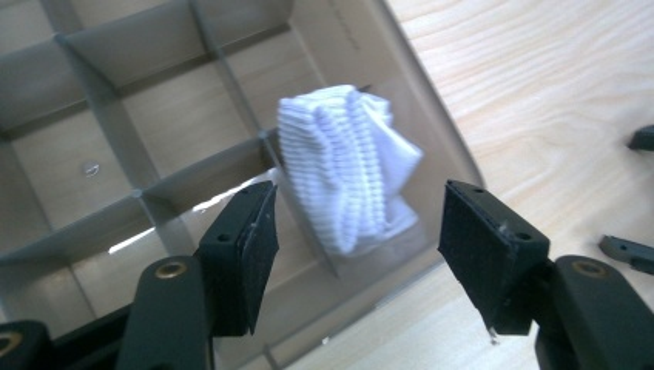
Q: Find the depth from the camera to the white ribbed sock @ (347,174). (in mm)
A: 142 mm or so.
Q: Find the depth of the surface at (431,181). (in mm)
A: 154 mm or so.
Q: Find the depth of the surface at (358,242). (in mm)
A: 142 mm or so.
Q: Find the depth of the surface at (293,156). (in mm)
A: 144 mm or so.
